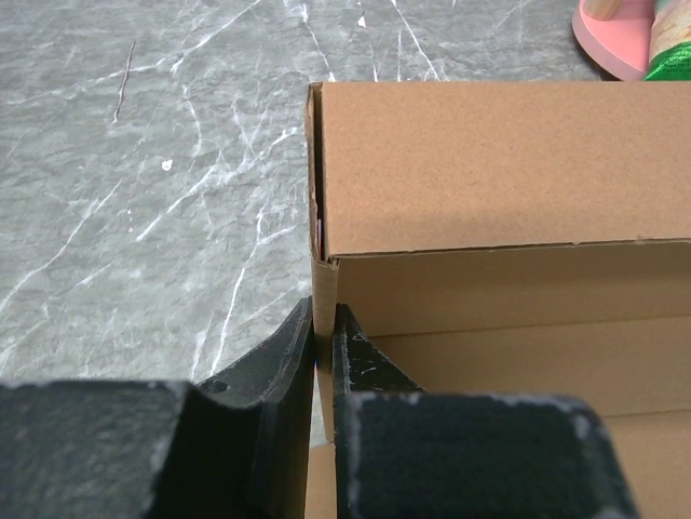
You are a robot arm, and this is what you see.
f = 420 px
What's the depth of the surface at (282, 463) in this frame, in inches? I'd estimate 2.8 inches.
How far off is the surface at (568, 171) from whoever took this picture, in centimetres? About 10.4 centimetres from the camera.
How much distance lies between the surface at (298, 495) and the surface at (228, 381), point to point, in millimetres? About 36 millimetres.
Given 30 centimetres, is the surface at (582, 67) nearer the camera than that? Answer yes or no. No
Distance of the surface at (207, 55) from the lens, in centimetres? It's 39.0 centimetres away.
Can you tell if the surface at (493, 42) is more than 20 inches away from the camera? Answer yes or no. No
